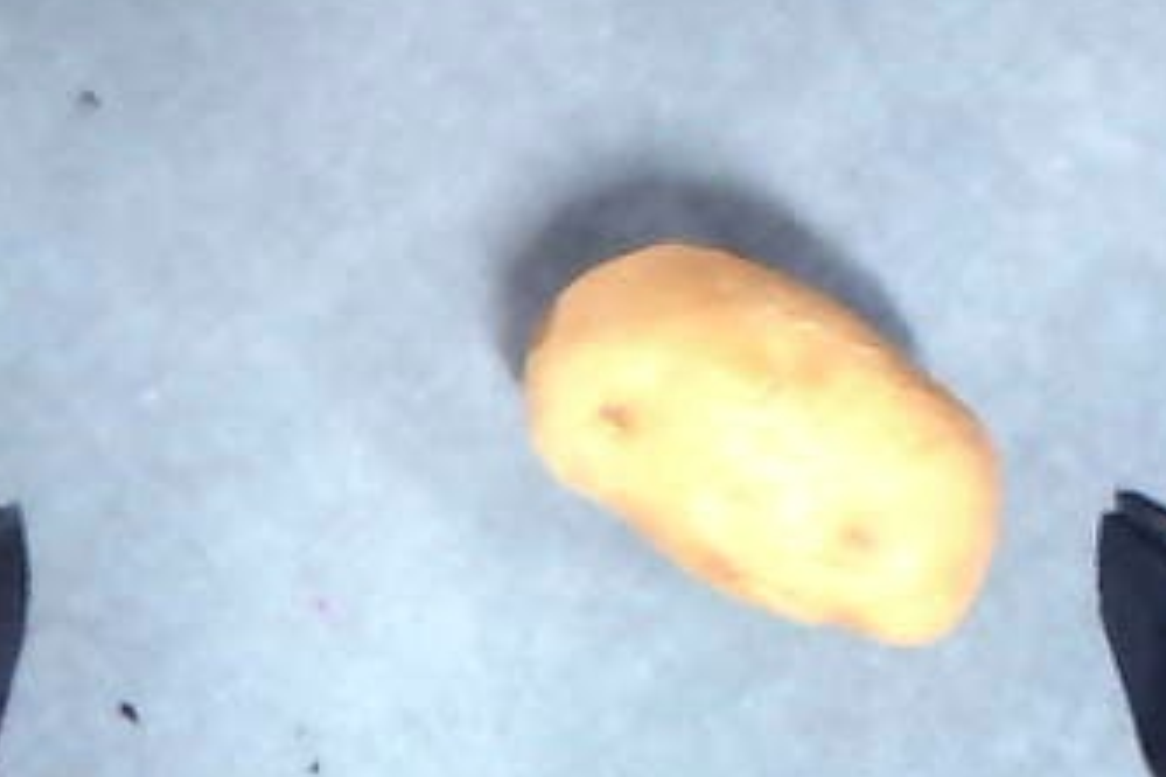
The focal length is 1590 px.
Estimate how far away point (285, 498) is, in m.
0.318
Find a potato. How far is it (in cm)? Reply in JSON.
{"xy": [709, 397], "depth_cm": 27.4}
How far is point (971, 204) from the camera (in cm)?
32.8
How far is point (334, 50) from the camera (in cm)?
31.3
